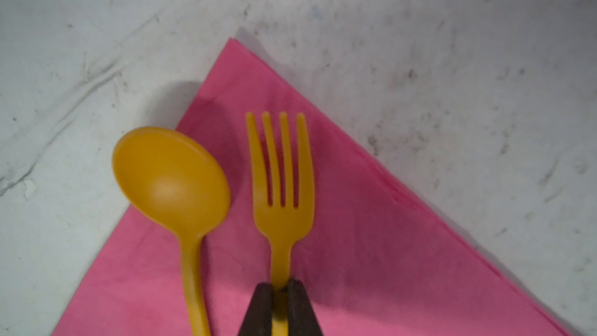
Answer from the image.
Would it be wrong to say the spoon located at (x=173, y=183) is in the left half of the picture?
No.

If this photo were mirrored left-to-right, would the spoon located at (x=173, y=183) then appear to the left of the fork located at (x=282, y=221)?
No.

